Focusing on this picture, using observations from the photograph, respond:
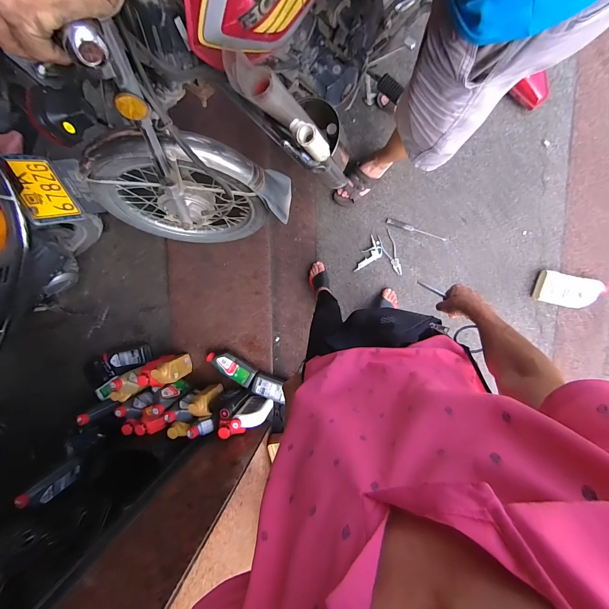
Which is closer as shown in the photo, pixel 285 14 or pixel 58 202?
pixel 285 14

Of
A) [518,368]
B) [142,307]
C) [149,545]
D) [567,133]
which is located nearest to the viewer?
[518,368]

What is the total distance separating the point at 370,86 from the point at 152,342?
1.514m

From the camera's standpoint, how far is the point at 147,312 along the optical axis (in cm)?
146.7

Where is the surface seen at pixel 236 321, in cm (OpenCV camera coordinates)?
(-32.0, 8.1, 140.8)

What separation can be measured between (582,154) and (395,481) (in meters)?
1.510

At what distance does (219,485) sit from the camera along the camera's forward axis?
1016 mm

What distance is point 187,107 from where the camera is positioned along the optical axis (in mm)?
1266

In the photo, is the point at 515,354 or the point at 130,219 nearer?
the point at 515,354

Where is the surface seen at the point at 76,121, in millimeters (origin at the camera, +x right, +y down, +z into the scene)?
(-359, -287, 472)

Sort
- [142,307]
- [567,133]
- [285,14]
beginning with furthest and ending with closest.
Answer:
[142,307] > [567,133] > [285,14]

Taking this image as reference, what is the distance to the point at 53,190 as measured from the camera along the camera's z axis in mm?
1047

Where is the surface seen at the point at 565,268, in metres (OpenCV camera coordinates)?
(1.042, -0.143, 1.198)

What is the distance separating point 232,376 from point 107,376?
27.54 inches

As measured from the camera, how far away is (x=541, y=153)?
3.799 feet

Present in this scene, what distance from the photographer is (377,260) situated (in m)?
1.282

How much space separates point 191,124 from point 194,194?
1.613ft

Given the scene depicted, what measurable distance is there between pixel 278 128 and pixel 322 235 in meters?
0.666

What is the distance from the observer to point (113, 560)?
2.518 ft

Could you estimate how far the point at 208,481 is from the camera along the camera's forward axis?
3.415ft

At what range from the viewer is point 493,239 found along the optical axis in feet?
3.962

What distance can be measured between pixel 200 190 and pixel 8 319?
0.841m
